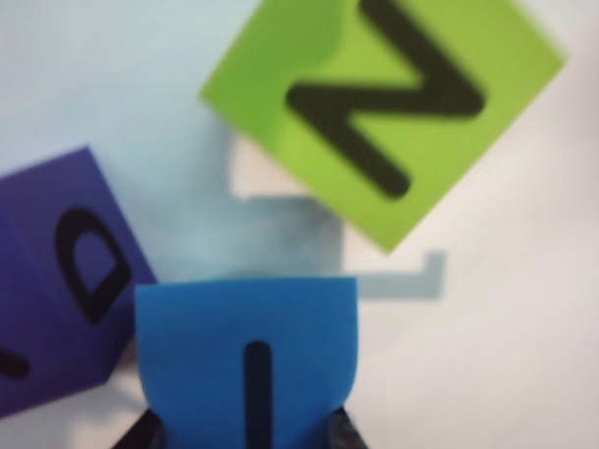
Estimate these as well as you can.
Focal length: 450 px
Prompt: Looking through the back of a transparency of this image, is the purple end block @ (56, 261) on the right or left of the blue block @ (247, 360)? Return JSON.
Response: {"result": "right"}

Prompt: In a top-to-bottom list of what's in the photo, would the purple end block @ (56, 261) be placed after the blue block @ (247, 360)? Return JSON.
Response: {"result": "no"}

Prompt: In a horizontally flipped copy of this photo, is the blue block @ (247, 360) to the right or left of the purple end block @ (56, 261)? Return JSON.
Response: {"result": "left"}

